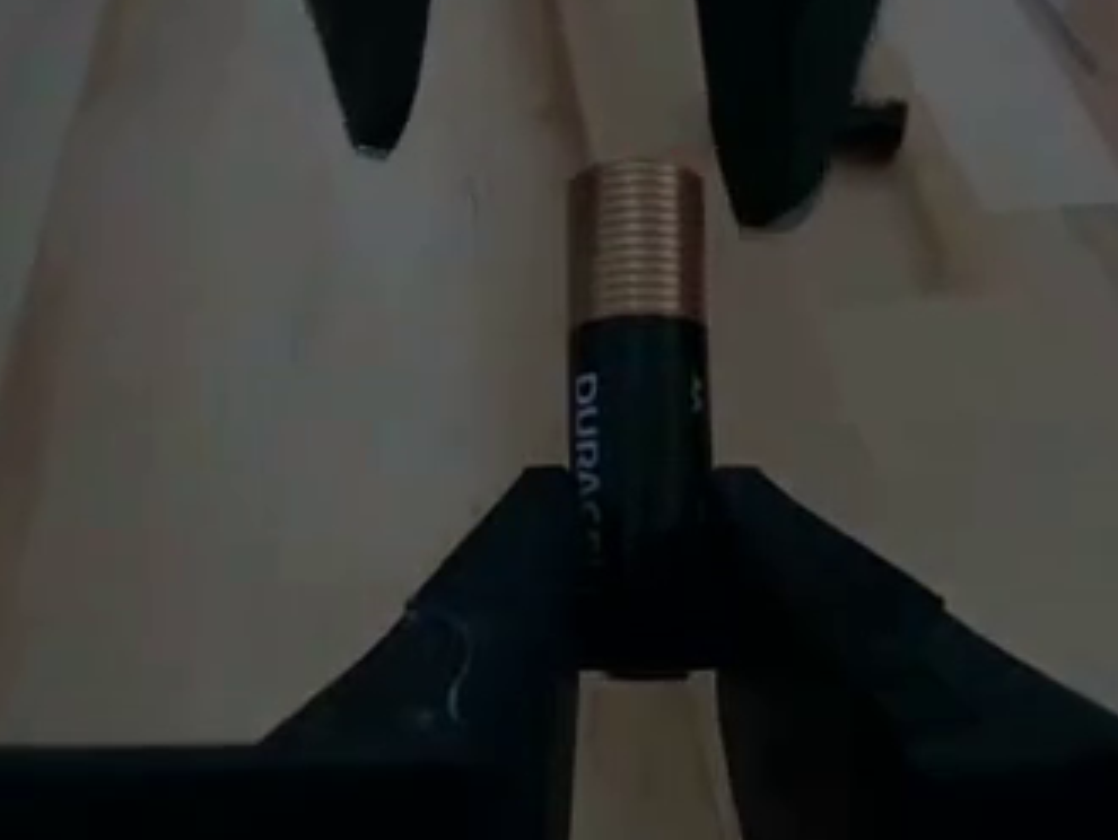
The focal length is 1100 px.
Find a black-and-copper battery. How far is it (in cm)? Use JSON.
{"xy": [638, 343], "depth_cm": 10.5}
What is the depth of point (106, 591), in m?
0.21
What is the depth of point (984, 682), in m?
0.06
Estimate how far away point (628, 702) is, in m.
0.19
